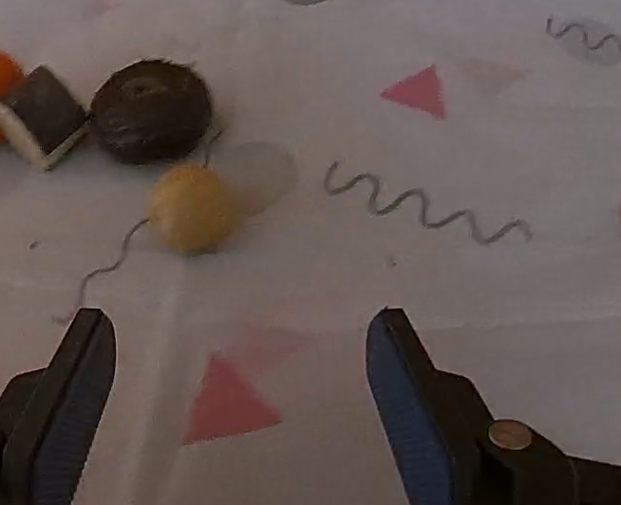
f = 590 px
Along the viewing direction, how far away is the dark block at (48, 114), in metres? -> That's 0.18 metres.
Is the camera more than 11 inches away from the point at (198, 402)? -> No
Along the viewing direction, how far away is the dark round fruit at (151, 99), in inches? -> It's roughly 7 inches from the lens.
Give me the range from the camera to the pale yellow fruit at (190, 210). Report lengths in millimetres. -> I'd say 163 millimetres.
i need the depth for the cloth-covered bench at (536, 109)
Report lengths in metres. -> Looks like 0.19 metres.
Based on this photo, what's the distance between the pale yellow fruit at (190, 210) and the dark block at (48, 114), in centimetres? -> Estimated: 7 centimetres.
